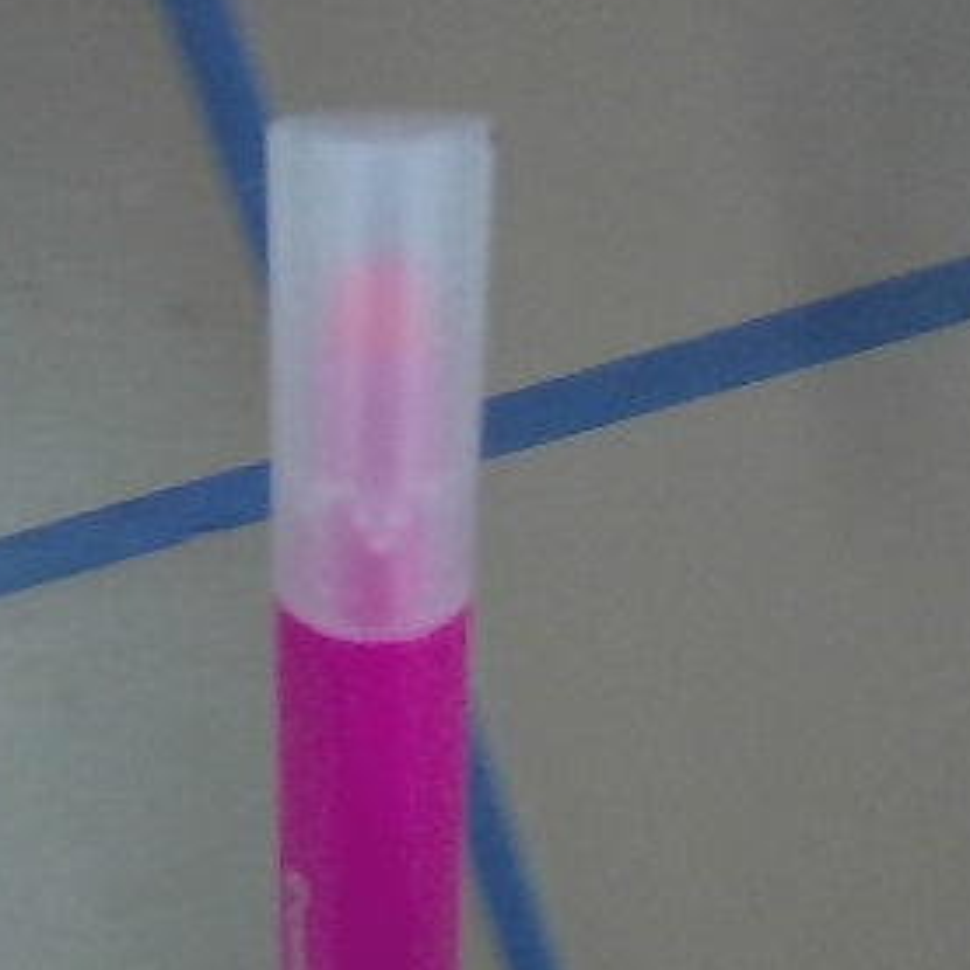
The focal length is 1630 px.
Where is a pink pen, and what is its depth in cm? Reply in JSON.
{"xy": [372, 194], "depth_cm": 11.5}
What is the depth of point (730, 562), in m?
0.258
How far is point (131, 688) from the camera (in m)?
0.274
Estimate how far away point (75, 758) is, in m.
0.280
